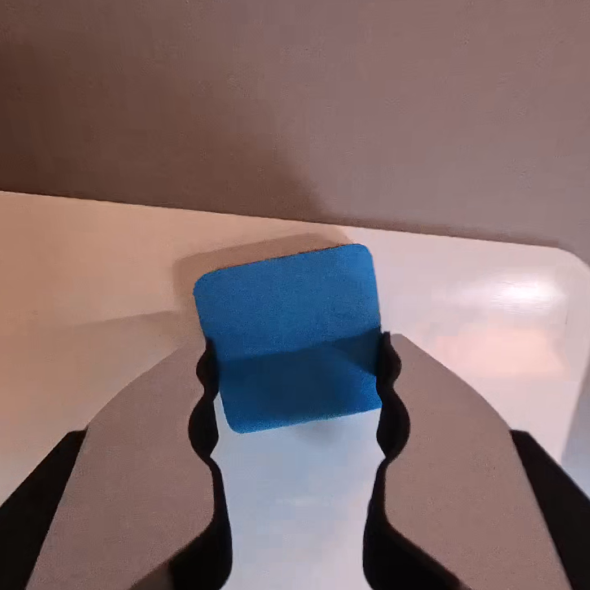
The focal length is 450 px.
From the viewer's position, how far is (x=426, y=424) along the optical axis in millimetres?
90

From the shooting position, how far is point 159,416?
0.093m

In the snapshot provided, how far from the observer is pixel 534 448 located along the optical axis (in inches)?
3.27

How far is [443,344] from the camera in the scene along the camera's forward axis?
0.151 metres

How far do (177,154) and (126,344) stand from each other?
0.202ft

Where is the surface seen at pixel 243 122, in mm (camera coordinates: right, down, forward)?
(-15, -48, 143)

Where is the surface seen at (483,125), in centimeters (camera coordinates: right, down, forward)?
(5.5, -4.7, 14.3)

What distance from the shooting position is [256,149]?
5.68 inches

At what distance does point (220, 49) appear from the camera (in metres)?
0.141

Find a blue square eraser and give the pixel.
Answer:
(287, 330)

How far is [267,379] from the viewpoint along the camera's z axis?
0.129 metres

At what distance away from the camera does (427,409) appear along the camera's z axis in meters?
0.095
